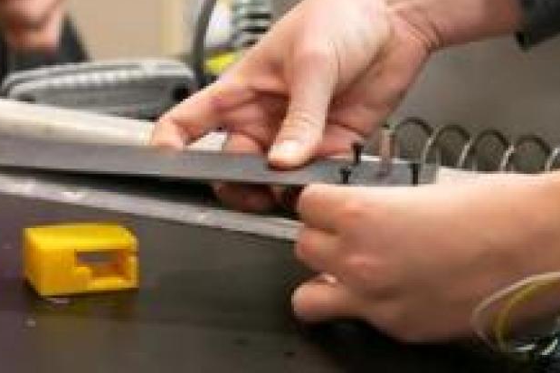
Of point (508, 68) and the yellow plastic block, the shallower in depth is the yellow plastic block.
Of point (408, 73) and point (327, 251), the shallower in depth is point (327, 251).
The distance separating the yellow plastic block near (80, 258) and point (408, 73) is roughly 31 centimetres.
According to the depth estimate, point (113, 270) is 97 centimetres from the camera.
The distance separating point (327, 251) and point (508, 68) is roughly 30 centimetres.
